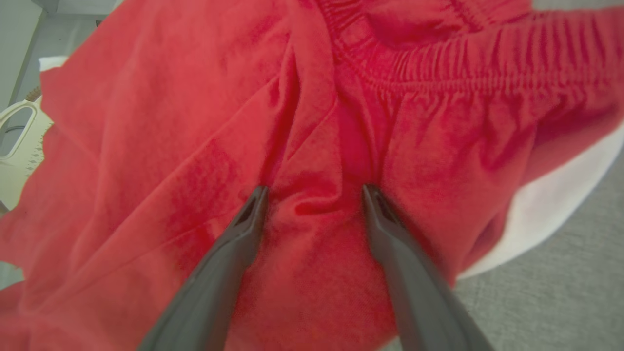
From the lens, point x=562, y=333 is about 0.077 m away.
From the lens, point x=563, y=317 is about 0.077 m away.
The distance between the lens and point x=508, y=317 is 0.079 m.
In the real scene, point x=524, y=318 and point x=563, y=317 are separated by 0.015 m, point to point.
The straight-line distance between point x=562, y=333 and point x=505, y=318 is 0.023 m.
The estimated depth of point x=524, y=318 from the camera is 0.078 m.
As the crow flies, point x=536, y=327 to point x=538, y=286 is 0.015 m.
